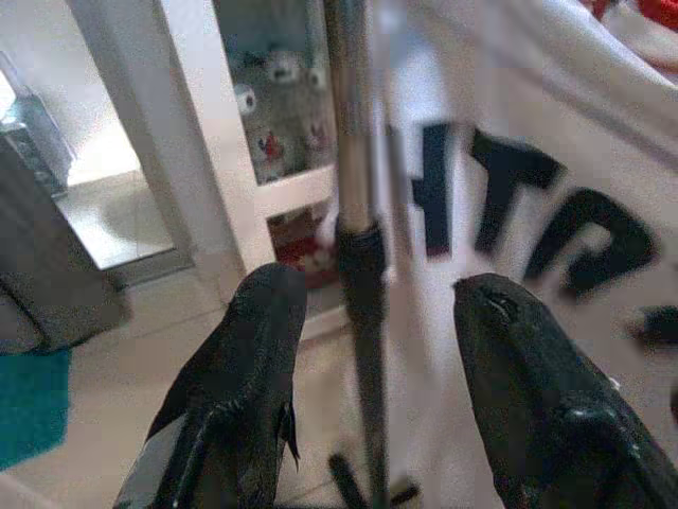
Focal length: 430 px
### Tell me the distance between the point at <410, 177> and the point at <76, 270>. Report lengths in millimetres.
836 mm

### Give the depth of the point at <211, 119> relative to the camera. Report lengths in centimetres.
57.2 cm

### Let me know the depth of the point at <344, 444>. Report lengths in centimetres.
84.8 cm

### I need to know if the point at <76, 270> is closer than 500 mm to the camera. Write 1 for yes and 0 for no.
0

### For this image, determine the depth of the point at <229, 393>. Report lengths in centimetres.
6.1 cm

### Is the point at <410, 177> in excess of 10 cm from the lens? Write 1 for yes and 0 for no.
1

